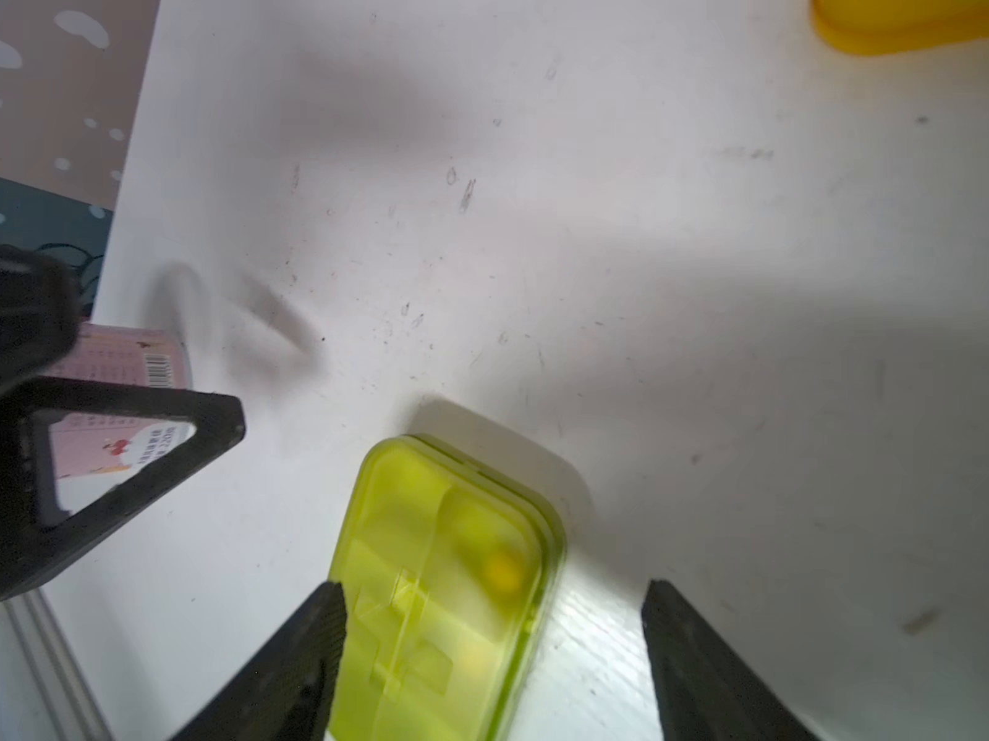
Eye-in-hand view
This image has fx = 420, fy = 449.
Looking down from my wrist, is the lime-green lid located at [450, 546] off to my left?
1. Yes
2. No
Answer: 1
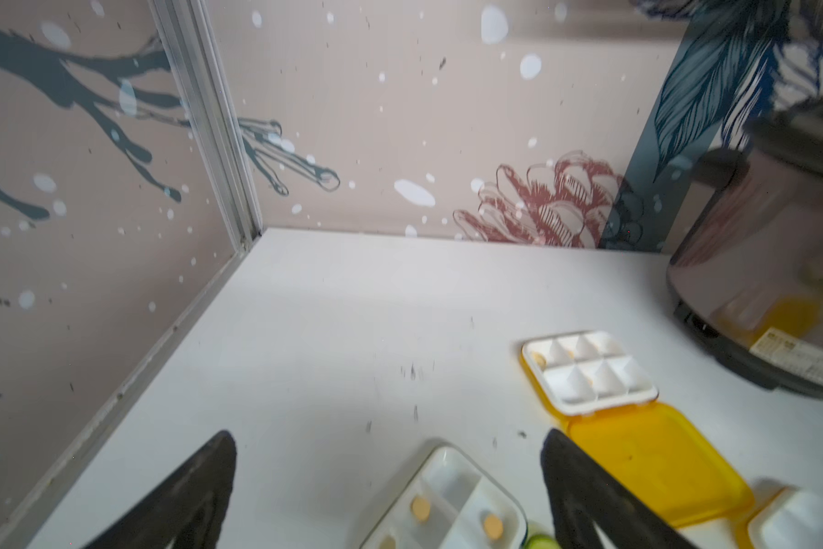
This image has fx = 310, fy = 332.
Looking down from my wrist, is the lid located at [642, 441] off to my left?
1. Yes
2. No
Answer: 2
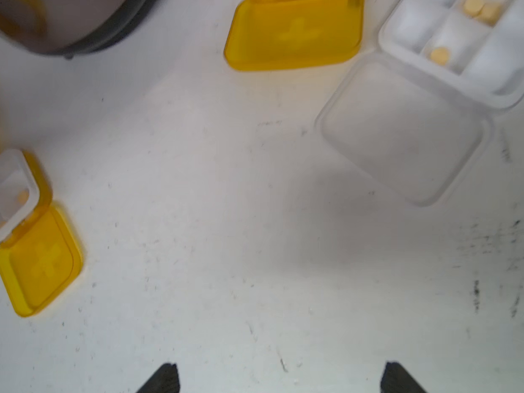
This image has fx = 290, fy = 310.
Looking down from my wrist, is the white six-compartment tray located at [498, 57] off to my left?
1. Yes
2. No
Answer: 2
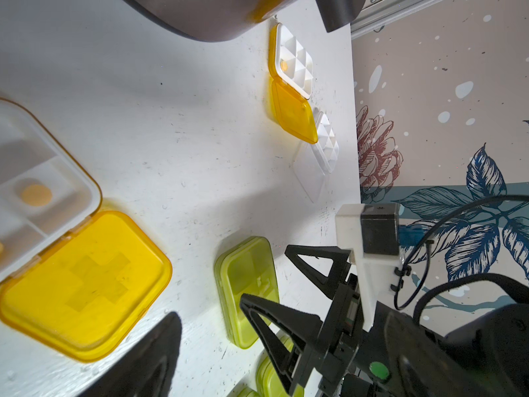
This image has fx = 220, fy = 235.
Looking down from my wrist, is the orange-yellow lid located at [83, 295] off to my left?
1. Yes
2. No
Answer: 1
